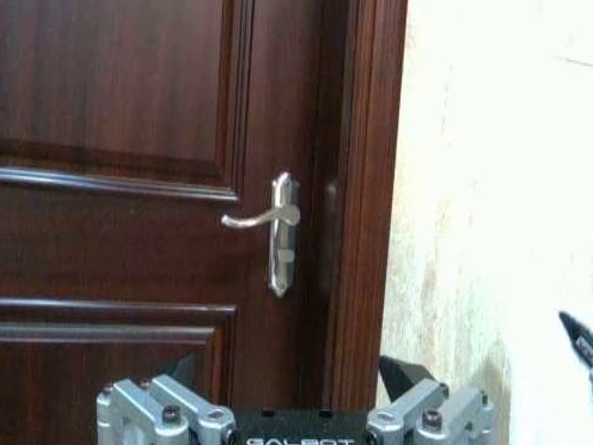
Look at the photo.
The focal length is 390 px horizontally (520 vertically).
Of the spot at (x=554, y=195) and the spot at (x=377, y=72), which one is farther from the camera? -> My answer is the spot at (x=554, y=195).
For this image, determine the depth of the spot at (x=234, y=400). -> 24.2 inches from the camera.
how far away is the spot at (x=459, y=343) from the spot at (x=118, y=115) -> Approximately 22.5 inches.
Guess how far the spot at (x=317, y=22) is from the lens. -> The spot at (x=317, y=22) sits about 24.7 inches away.
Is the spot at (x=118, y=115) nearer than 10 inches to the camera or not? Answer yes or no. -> no
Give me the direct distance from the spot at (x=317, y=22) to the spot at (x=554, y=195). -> I'd say 17.1 inches.
